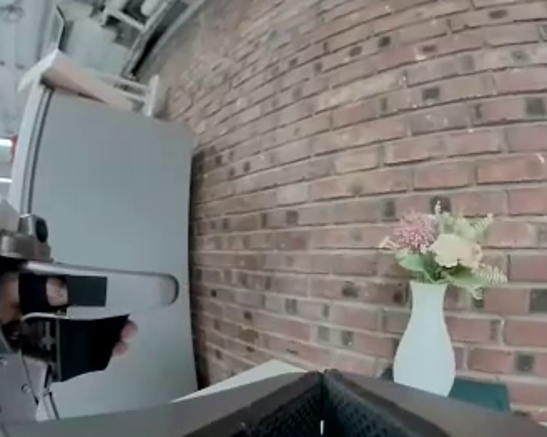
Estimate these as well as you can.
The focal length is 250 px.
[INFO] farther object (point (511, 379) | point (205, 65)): point (205, 65)
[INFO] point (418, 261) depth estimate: 31 cm
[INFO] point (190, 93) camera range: 123 cm
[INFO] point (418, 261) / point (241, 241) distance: 60 cm
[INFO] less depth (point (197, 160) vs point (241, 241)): point (241, 241)
